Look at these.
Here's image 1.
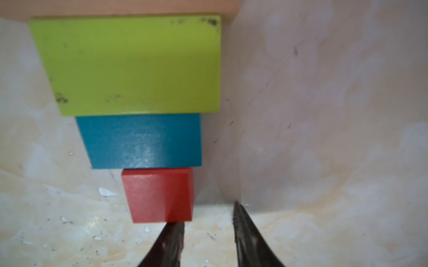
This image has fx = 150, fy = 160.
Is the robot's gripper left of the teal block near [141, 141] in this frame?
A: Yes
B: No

B

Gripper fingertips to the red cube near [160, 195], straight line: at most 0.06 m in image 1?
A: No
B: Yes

B

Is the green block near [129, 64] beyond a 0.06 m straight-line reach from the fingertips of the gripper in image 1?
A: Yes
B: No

A

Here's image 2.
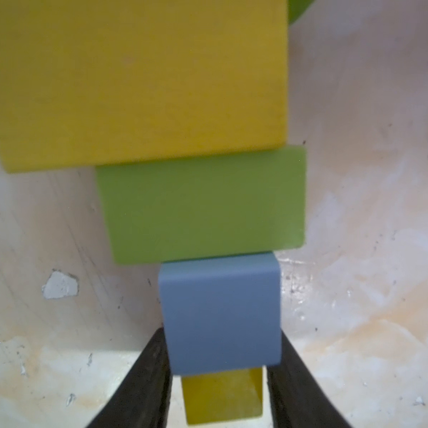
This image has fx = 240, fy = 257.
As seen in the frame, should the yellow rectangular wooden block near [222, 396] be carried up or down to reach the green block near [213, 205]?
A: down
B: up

B

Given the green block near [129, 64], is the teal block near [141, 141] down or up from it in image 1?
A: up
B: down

B

